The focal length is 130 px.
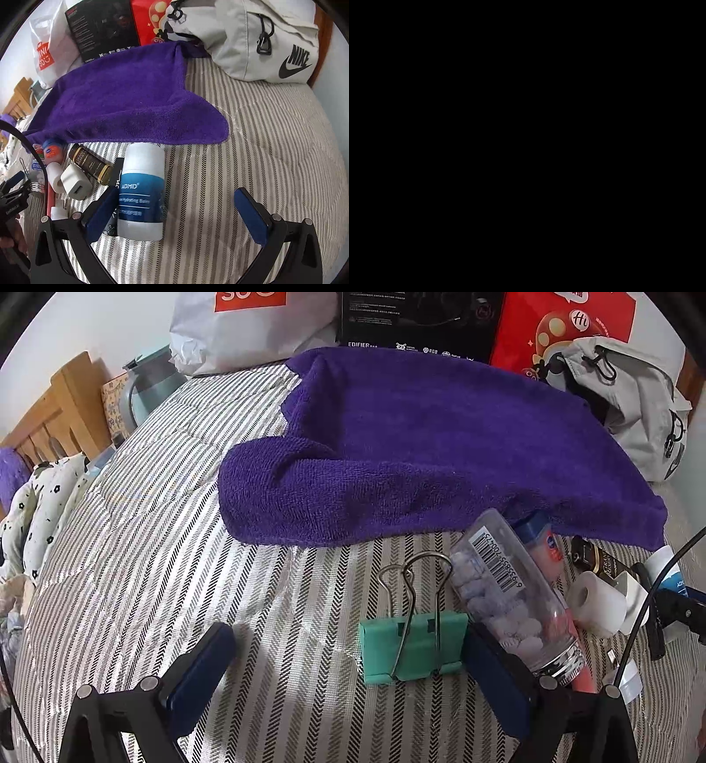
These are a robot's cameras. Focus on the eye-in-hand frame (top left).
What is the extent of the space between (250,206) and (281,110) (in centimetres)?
17.1

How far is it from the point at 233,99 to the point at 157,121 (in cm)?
11.8

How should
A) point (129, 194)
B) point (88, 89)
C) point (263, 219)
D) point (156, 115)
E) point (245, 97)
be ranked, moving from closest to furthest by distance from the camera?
point (263, 219), point (129, 194), point (156, 115), point (245, 97), point (88, 89)

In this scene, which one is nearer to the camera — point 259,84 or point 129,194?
point 129,194

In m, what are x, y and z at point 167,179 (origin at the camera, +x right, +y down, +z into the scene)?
(-0.009, 0.029, 0.124)

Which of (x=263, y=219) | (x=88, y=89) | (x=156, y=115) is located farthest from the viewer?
(x=88, y=89)

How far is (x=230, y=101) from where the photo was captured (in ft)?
0.551

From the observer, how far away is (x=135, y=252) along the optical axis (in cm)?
9.2

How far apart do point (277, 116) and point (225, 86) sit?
0.094m

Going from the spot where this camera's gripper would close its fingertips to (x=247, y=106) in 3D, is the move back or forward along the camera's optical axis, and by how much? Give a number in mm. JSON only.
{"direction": "forward", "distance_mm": 33}

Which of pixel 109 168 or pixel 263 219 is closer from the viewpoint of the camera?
pixel 263 219

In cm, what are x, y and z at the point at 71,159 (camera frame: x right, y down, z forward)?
(-13.8, 1.5, 13.5)

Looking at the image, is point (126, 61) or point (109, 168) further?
point (126, 61)

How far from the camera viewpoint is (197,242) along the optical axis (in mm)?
95

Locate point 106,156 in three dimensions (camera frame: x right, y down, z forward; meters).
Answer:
(-0.082, 0.009, 0.141)

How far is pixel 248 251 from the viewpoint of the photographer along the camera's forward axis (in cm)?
8.3

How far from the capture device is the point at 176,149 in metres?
0.138

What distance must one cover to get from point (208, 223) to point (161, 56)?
281mm

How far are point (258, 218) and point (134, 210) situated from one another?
8.2 cm

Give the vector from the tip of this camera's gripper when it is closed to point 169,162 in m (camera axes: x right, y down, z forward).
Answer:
(-0.009, -0.023, 0.003)

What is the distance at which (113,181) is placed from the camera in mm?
117

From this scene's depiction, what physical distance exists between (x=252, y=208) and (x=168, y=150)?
0.096 metres

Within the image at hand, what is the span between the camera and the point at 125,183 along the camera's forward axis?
93mm

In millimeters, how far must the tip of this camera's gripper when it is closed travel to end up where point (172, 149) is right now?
37

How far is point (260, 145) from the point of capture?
13.3 centimetres

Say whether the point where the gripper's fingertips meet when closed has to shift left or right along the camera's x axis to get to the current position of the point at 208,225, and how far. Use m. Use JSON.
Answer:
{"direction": "right", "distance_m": 0.026}

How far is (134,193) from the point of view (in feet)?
0.290
